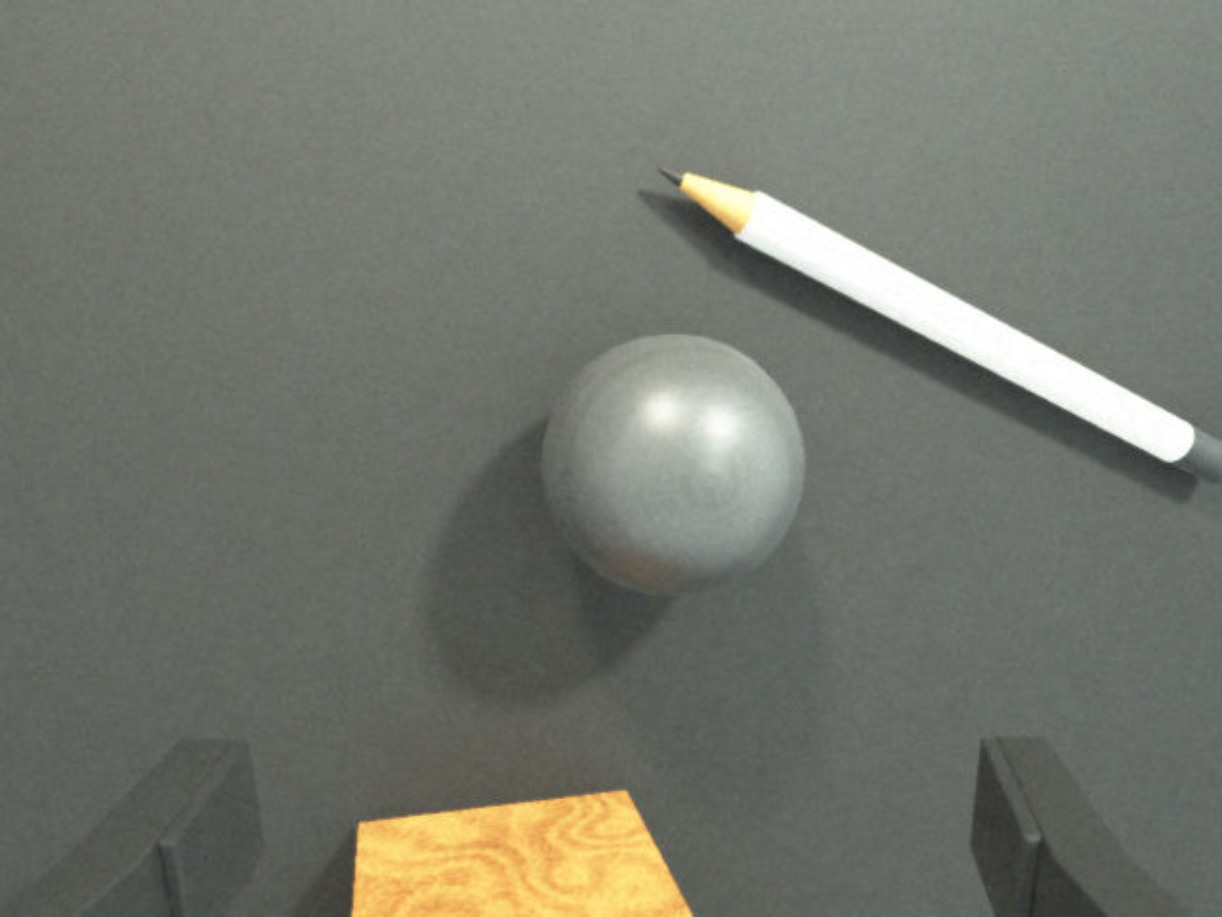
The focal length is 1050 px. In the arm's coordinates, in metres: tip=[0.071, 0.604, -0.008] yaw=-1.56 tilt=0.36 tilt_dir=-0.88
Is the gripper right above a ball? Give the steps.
Ball: at (673, 465)
Spot straight below the gripper: (548, 653)
Offset right in the picture ≈ 0.012 m
Offset up in the picture ≈ 0.039 m
Picture right, in the arm's axes = (cos(yaw), sin(yaw)) = (cos(-1.56), sin(-1.56)) = (0.011, -1.000)
Picture up, in the arm's axes = (-sin(yaw), cos(yaw)) = (1.000, 0.011)
Move = offset right × picture right + offset up × picture up = 0.012 × (0.011, -1.000) + 0.039 × (1.000, 0.011) = (0.039, -0.012) m
Target = tip + move = (0.071, 0.604) + (0.039, -0.012) = (0.110, 0.592) m
Length of the move = √(0.039² + (-0.012)²) = 0.041 m
Lined up (within 0.02 m)? 0.041 ≥ 0.02, so no
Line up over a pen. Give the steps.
Pen: at (957, 325)
Spot straight below the gripper: (548, 653)
Offset right in the picture ≈ 0.077 m
Offset up in the picture ≈ 0.060 m
Picture right, in the arm's axes = (cos(yaw), sin(yaw)) = (cos(-1.56), sin(-1.56)) = (0.011, -1.000)
Picture up, in the arm's axes = (-sin(yaw), cos(yaw)) = (1.000, 0.011)
Move = offset right × picture right + offset up × picture up = 0.077 × (0.011, -1.000) + 0.060 × (1.000, 0.011) = (0.061, -0.076) m
Target = tip + move = (0.071, 0.604) + (0.061, -0.076) = (0.132, 0.528) m
Length of the move = √(0.061² + (-0.076)²) = 0.097 m
Lined up before the move (within 0.02 m)? 0.097 ≥ 0.02, so no
